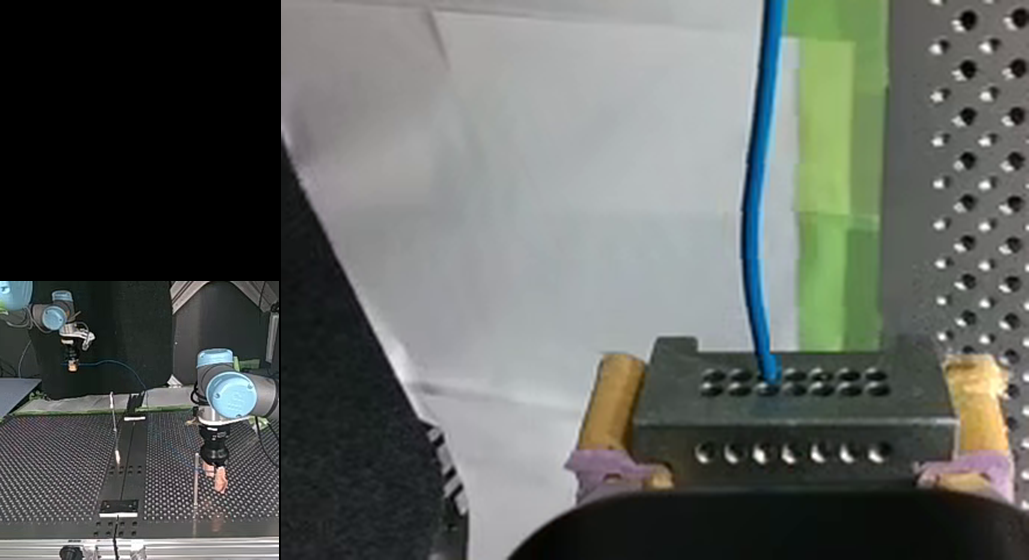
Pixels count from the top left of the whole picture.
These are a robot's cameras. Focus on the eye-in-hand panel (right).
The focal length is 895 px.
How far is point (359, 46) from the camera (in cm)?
46.7
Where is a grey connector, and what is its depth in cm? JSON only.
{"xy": [791, 406], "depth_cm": 11.6}
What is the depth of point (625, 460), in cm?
11.5
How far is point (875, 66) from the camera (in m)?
0.38
